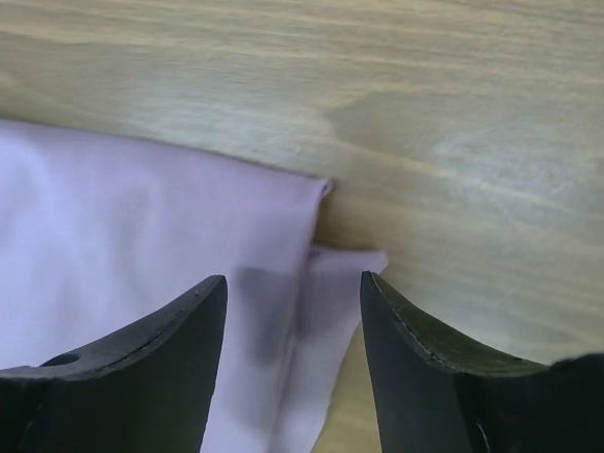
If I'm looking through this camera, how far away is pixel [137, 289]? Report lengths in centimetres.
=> It's roughly 17.4 centimetres from the lens.
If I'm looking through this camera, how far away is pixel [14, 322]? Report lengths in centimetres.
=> I'd estimate 18.6 centimetres.
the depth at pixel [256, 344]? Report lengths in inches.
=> Around 6.6 inches.
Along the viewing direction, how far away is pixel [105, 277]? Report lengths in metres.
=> It's about 0.175 metres away.
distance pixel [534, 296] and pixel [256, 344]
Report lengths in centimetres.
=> I get 11.8 centimetres.
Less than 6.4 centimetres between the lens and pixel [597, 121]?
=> No.
